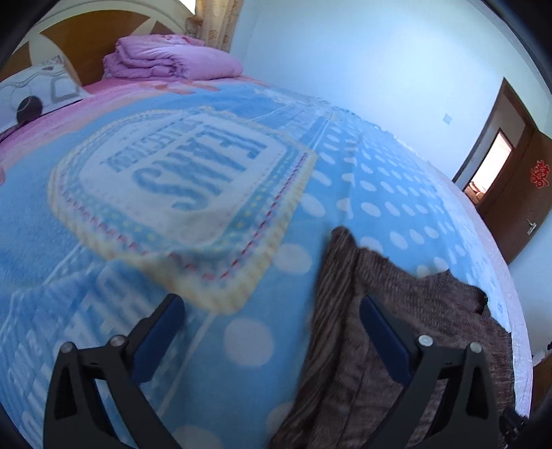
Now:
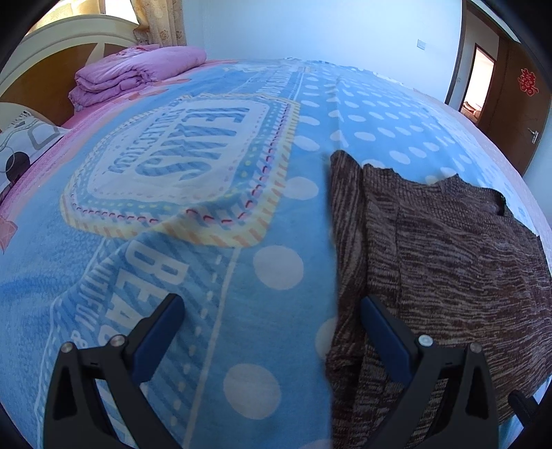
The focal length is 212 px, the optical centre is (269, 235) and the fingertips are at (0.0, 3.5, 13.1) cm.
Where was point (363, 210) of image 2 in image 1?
[347, 303]
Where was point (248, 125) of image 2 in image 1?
[260, 165]
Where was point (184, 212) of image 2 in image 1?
[167, 255]
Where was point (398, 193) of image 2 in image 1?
[386, 287]
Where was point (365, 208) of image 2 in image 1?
[350, 302]
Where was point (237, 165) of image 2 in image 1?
[236, 213]
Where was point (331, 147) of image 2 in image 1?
[336, 217]
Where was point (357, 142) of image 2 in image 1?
[362, 215]
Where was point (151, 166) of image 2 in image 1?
[149, 178]
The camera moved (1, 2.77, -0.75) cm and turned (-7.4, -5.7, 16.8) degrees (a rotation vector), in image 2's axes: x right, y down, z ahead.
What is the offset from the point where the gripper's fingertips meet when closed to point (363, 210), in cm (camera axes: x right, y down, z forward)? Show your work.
In image 1: (347, 303)
Lens distortion: too large to triangulate
Estimated depth ≈ 14.5 cm
Right of the camera ≈ 6.9 cm
Down from the camera ≈ -1.9 cm
Offset = (right, down, depth) - fingertips = (6.9, -1.9, 14.5) - (0.0, 3.5, 13.1) = (6.9, -5.4, 1.4) cm
Would closing now pinch that exact spot? no
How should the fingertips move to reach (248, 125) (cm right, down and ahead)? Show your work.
In image 1: (260, 165)
Lens distortion: too large to triangulate
Estimated depth ≈ 23.3 cm
Right of the camera ≈ -2.6 cm
Down from the camera ≈ -13.3 cm
Offset = (right, down, depth) - fingertips = (-2.6, -13.3, 23.3) - (0.0, 3.5, 13.1) = (-2.6, -16.8, 10.2) cm
Would closing now pinch that exact spot? no
